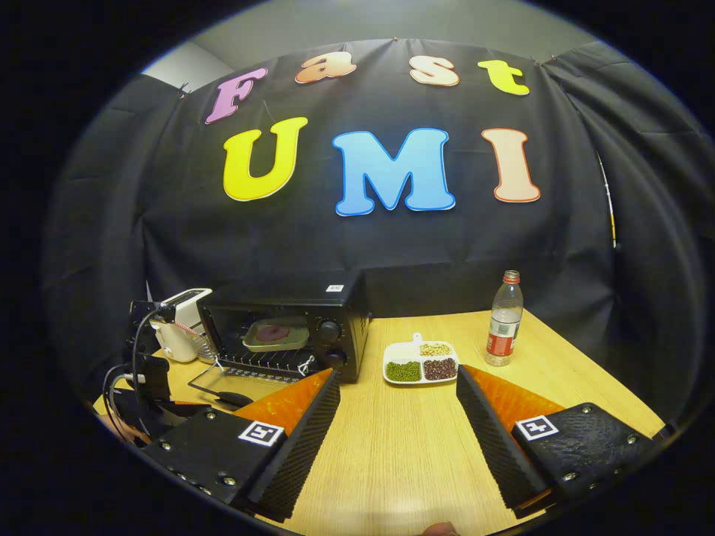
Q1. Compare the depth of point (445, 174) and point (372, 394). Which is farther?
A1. point (445, 174)

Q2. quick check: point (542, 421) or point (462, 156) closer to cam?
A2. point (542, 421)

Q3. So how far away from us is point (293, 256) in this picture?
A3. 716 millimetres

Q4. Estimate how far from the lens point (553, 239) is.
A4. 577 millimetres

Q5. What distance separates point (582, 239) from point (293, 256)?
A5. 961 millimetres

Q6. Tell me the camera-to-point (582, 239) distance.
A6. 528 millimetres

